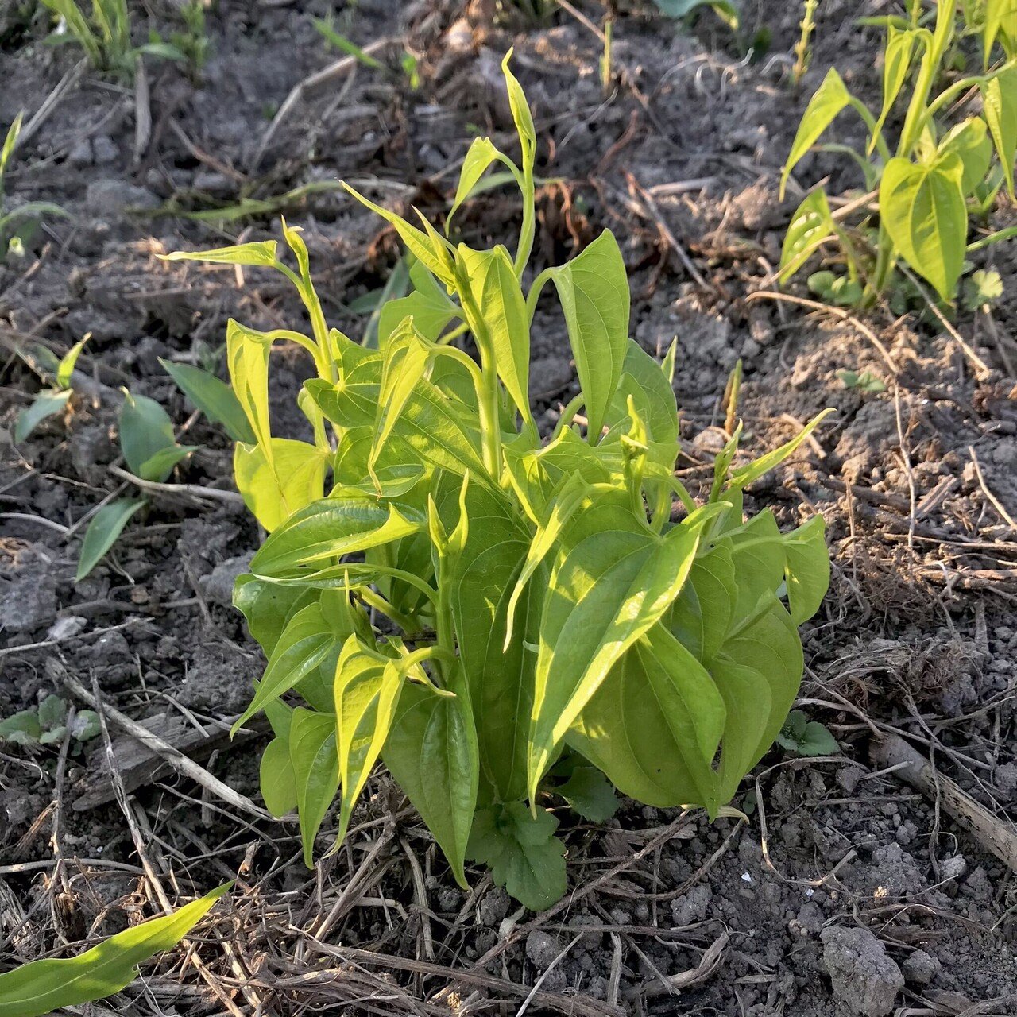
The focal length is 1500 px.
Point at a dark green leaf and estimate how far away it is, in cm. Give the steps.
Location: (521, 853)
Edge pixels: (486, 809), (558, 900)
Span in the image = sqrt((558 - 486)^2 + (900 - 809)^2) = 116 px
True span: about 5.2 cm
Depth = focal length * true span / span in the image = 1500 * 5.2 / 116 = 67.2 cm
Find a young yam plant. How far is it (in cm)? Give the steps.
Location: (504, 563)
Edge pixels: (352, 191), (609, 813)
Span in the image = sqrt((609 - 352)^2 + (813 - 191)^2) = 673 px
True span: about 27.3 cm
Depth = focal length * true span / span in the image = 1500 * 27.3 / 673 = 60.8 cm
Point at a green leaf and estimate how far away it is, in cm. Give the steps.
Location: (489, 629)
Edge pixels: (479, 486), (509, 798)
Span in the image = sqrt((509 - 479)^2 + (798 - 486)^2) = 313 px
True span: about 12.8 cm
Depth = focal length * true span / span in the image = 1500 * 12.8 / 313 = 61.3 cm
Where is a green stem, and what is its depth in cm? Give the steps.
Location: (487, 378)
Edge pixels: (467, 280), (497, 482)
Span in the image = sqrt((497 - 467)^2 + (482 - 280)^2) = 204 px
True span: about 8.0 cm
Depth = focal length * true span / span in the image = 1500 * 8.0 / 204 = 58.8 cm
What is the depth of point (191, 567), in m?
0.872
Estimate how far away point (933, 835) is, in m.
0.695
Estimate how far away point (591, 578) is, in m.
0.554
